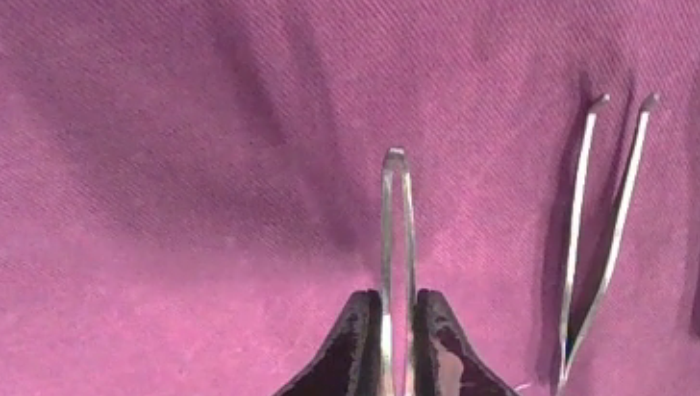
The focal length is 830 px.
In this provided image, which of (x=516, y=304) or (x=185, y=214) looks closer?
(x=185, y=214)

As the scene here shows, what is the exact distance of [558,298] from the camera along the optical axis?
0.583ft

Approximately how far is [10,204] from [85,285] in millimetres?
23

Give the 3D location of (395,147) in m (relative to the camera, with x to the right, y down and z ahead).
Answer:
(0.008, -0.008, 0.138)

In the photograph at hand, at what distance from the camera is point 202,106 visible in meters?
0.126

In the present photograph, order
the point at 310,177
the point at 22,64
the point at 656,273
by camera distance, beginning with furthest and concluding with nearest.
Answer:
the point at 656,273 > the point at 310,177 > the point at 22,64

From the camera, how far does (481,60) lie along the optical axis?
0.126 meters

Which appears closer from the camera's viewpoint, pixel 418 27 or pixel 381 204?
pixel 418 27

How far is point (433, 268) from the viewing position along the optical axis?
16.2 cm

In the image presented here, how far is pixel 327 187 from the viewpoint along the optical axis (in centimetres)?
14.3

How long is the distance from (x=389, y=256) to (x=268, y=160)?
0.115 feet

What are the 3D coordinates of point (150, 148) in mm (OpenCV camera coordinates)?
(-30, -8, 131)

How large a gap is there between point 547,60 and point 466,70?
1.3 centimetres

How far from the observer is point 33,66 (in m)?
0.116

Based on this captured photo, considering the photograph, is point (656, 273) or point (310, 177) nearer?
point (310, 177)

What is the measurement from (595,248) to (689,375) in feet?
0.244

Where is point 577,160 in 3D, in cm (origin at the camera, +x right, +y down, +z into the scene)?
(4.1, -0.7, 14.5)

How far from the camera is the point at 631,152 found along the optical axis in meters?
0.144

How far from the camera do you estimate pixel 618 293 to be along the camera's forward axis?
0.590 ft

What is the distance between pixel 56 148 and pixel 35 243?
0.84 inches

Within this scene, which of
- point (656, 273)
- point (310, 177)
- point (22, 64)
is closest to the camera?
point (22, 64)

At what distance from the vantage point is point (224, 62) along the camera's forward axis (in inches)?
4.77

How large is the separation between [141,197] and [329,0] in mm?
47
